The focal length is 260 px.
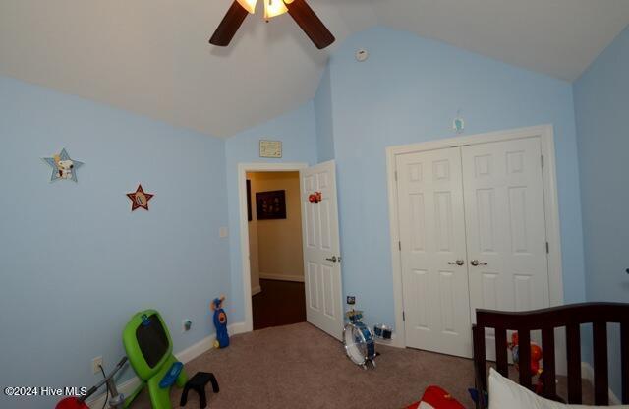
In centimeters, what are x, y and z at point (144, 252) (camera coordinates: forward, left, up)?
(228, 148, -42)

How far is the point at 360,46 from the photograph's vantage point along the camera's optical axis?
9.08 feet

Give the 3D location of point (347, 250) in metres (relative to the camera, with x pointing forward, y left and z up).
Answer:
(2.87, -0.36, -0.50)

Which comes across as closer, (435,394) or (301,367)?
(435,394)

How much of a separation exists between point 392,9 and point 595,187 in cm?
215

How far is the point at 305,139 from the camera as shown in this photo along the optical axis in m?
3.35

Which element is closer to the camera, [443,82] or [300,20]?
[300,20]

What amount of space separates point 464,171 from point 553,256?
37.6 inches

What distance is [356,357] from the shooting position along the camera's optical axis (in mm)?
2377

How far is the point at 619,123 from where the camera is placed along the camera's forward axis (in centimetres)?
159

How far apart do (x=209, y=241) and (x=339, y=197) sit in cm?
152

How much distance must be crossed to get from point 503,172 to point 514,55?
3.07 feet

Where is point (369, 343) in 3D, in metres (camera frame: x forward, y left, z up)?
(2.29, -0.48, -1.22)

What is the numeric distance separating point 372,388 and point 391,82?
2766 millimetres

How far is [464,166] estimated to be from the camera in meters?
2.36

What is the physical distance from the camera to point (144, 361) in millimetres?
1747

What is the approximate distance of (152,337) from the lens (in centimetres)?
195

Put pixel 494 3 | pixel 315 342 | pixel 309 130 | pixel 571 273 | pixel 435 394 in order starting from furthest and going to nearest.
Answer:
pixel 309 130, pixel 315 342, pixel 571 273, pixel 494 3, pixel 435 394

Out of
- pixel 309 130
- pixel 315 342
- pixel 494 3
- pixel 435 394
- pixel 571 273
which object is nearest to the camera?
pixel 435 394

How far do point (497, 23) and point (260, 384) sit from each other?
3339 mm

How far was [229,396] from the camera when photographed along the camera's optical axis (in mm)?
2029

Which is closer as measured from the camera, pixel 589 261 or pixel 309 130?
pixel 589 261

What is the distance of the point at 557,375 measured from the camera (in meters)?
2.13
